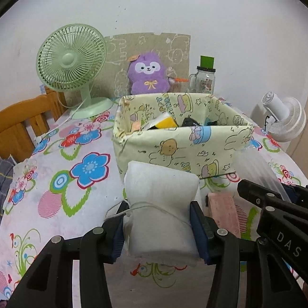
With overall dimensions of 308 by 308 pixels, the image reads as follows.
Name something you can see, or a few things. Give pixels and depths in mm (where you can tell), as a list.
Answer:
- glass jar (203, 78)
- purple plush (147, 73): 453 mm
- sleeve (256, 168): 114 mm
- wooden chair (15, 128)
- pale yellow fabric box (181, 147): 167 mm
- green fan (72, 64): 292 mm

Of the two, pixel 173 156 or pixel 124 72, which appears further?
pixel 124 72

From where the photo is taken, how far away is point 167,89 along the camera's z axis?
49.4cm

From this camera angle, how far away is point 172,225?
0.279 ft

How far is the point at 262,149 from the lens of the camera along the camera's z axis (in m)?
0.290

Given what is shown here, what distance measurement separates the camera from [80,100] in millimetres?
564

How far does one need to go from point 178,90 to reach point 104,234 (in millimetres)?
569

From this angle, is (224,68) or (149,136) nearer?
(149,136)

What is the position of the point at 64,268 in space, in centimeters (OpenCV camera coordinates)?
(-4.5, 5.5, 4.4)

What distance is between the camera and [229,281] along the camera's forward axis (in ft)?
0.112

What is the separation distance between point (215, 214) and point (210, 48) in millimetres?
660

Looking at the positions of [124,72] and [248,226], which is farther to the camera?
[124,72]

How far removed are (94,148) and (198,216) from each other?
0.276m

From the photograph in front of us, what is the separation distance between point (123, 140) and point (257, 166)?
5.44 inches

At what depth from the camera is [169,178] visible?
4.55 inches

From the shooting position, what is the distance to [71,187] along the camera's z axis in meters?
0.221

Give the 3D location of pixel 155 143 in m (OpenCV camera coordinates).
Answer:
(0.001, -0.011, 0.159)

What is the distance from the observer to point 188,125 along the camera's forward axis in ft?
0.903
